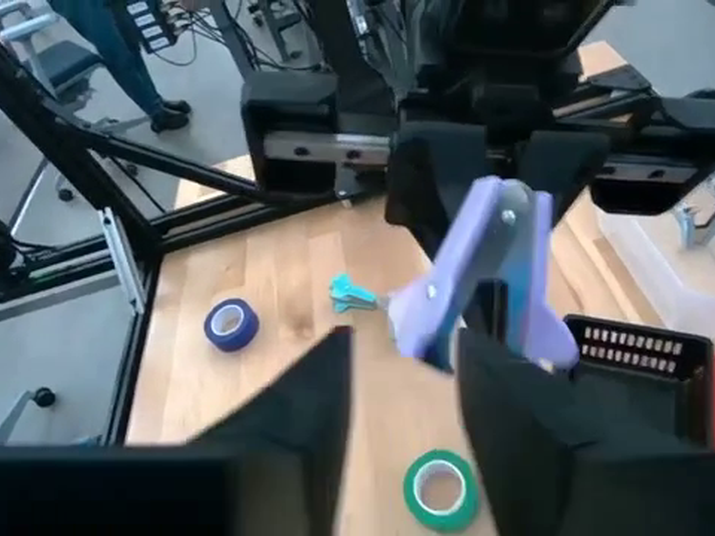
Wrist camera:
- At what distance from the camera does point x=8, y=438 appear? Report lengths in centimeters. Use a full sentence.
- From the viewpoint of this photo, point x=8, y=438 is 160.4 centimeters away.
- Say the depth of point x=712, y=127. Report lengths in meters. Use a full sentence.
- Along the camera's viewing axis, point x=712, y=127 is 0.169 meters out.
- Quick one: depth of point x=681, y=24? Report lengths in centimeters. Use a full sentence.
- From the viewpoint of this photo, point x=681, y=24 is 211.9 centimeters away.
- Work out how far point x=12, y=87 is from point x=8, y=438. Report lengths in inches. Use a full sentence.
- As the crow flies, point x=12, y=87 to point x=8, y=438 is 60.4 inches.
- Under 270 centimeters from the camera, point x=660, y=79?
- Yes
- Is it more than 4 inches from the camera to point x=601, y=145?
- Yes
